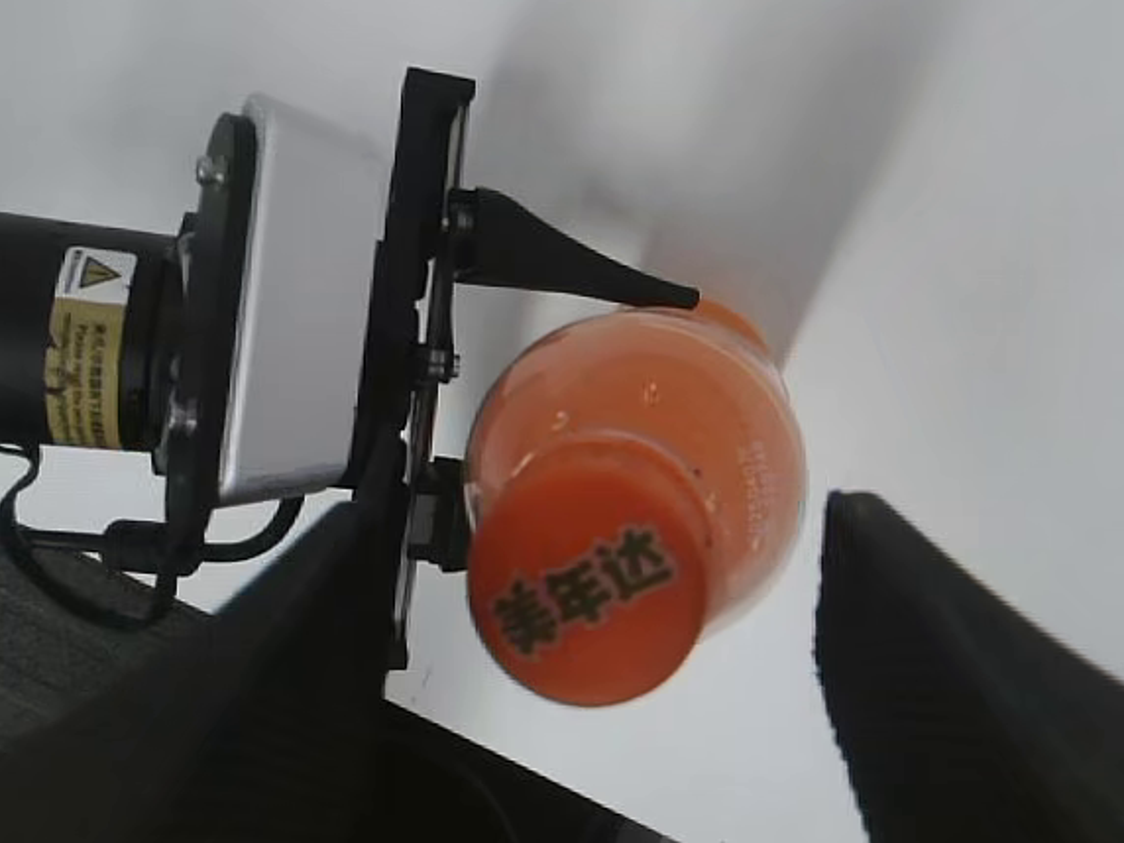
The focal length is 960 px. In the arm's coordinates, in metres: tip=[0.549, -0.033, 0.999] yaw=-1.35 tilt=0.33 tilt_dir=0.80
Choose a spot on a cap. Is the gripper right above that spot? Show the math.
Cap: pixel (588, 596)
Spot straight below the gripper: (604, 573)
Gap right in the image ≈ -0.001 m
Gap up in the image ≈ 0.001 m
Image right, in the arm's axes = (cos(yaw), sin(yaw)) = (cos(-1.35), sin(-1.35)) = (0.219, -0.976)
Image up, in the arm's axes = (-sin(yaw), cos(yaw)) = (0.976, 0.219)
Move = gap right · image right + gap up · image up = -0.001 · (0.219, -0.976) + 0.001 · (0.976, 0.219) = (0.001, 0.001) m
Target = tip + move = (0.549, -0.033) + (0.001, 0.001) = (0.550, -0.032) m
Distance to move = √(0.001² + 0.001²) = 0.001 m
Lined up (within 0.02 m)? 0.001 < 0.02, so yes
